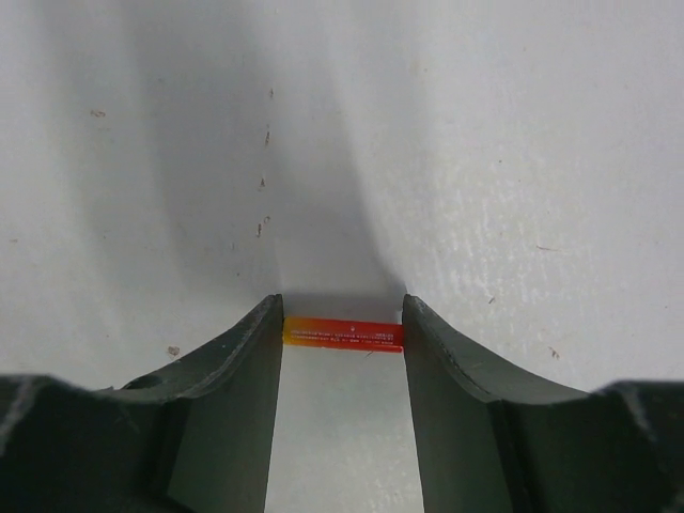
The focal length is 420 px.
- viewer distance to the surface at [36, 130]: 5.5 in
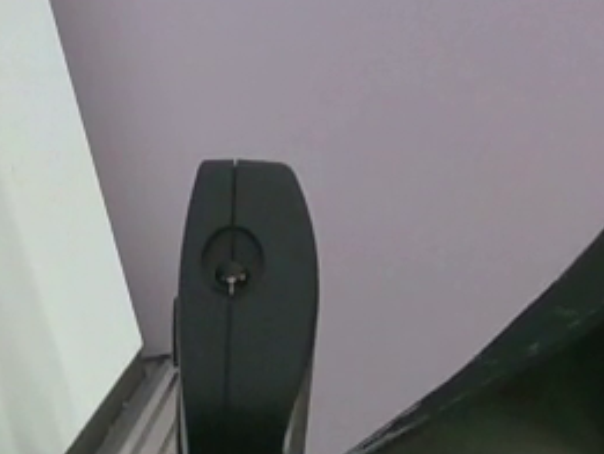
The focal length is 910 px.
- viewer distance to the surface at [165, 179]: 31.5 in
